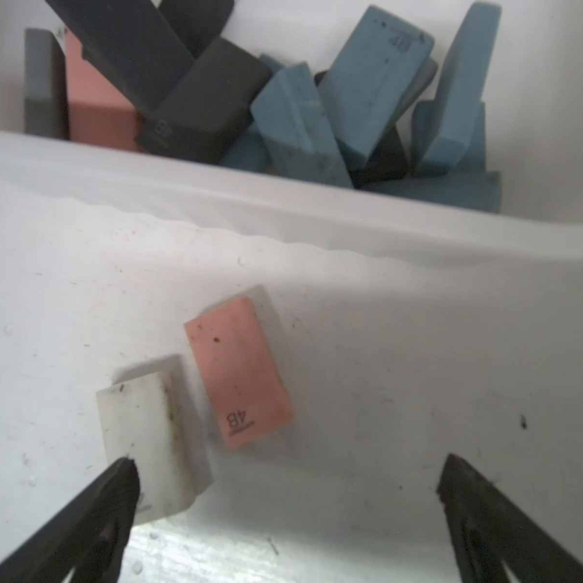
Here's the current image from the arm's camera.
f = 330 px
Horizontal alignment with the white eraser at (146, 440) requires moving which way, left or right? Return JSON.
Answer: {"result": "left"}
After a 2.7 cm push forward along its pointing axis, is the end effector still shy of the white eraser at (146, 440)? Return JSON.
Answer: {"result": false}
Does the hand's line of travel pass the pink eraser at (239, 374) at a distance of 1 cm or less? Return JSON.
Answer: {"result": false}
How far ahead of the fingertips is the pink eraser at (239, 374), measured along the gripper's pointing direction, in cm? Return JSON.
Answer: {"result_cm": 2.7}
